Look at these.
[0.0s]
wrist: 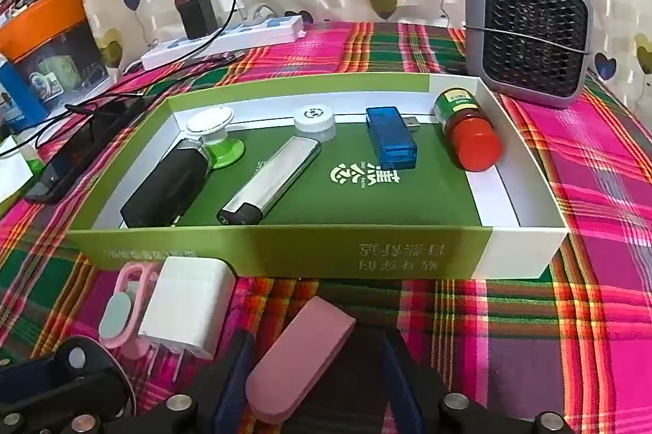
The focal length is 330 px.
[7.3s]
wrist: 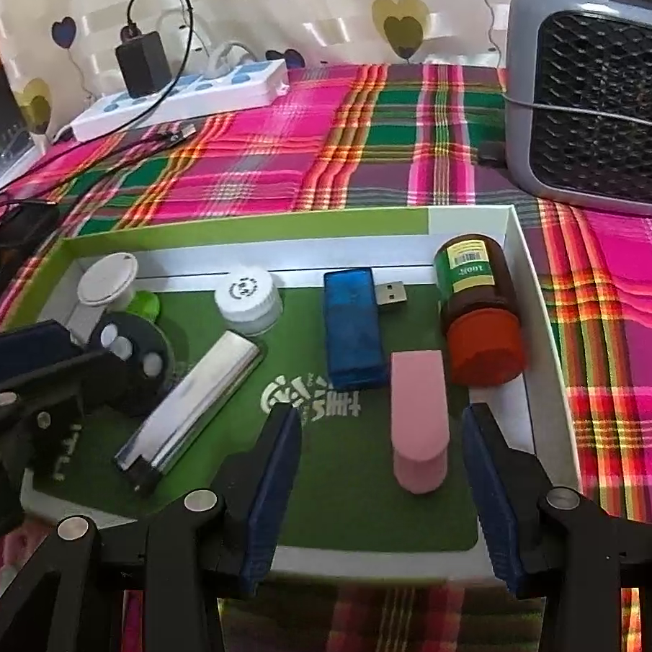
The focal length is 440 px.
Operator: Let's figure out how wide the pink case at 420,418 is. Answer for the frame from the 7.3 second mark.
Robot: 1.8 centimetres.
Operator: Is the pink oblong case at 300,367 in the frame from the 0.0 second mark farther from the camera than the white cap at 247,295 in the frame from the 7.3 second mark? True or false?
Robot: False.
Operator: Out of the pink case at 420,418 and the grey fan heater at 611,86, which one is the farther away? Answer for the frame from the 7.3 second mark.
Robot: The grey fan heater.
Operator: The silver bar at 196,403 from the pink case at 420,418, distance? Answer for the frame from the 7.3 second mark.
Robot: 8.7 centimetres.
